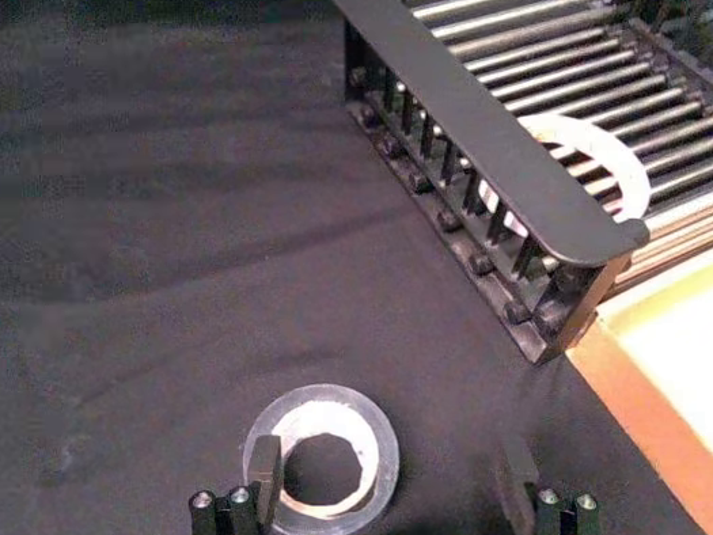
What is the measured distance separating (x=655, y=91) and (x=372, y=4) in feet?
0.73

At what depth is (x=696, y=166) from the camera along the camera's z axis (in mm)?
328

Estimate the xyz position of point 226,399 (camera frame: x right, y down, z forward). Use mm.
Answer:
(-59, 60, 240)

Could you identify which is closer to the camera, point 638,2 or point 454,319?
point 454,319

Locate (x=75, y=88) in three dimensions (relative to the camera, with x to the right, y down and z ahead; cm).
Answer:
(-19.5, -12.4, 38.1)

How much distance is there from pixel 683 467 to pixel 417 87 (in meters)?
0.19

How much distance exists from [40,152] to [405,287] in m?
0.25

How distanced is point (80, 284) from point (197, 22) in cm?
25.3

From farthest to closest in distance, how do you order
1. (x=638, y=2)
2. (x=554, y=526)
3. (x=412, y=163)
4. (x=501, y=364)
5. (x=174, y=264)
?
(x=638, y=2) → (x=412, y=163) → (x=174, y=264) → (x=501, y=364) → (x=554, y=526)

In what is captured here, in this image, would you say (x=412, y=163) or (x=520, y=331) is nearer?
(x=520, y=331)

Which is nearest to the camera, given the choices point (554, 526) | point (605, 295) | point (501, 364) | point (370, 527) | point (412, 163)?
point (554, 526)

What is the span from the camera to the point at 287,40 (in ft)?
1.36

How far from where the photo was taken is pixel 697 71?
0.36 m

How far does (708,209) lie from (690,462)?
10.0 cm

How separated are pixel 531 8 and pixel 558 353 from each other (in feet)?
0.79

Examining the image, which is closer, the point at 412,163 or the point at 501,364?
the point at 501,364

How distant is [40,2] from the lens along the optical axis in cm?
45.3

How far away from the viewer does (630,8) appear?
392 millimetres

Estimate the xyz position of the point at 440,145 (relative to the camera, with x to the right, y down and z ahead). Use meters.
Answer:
(0.049, -0.071, 0.315)

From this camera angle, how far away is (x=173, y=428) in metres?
0.23

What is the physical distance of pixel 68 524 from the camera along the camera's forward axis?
20.9 centimetres

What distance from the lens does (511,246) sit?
261 mm

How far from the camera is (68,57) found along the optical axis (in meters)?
0.40
